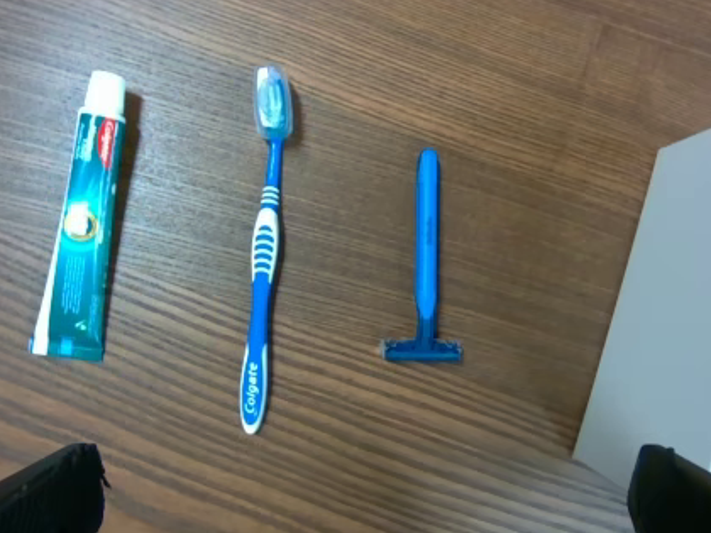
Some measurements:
Find the depth of the spot at pixel (569,202). I need it in cm. Roughly is fine. Answer in JSON. -> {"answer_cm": 31}
Tell me if the spot at pixel (691,83) is beyond 70 cm from the camera. Answer in JSON. -> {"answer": false}
Distance from the spot at pixel (691,83) to the spot at pixel (51,428)? I need it in cm. Roughly is fine. Answer in JSON. -> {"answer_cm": 40}
How far from the camera would you say the spot at pixel (51,428) is? I need it in cm. Roughly is fine. Answer in JSON. -> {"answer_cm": 28}
please estimate depth for the spot at pixel (376,170)
I need it in cm. Roughly is fine. Answer in JSON. -> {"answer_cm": 30}
Calculate the distance from the spot at pixel (376,170) to the spot at pixel (303,258). I need it in cm. Roughly is fine. Answer in JSON. -> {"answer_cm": 6}
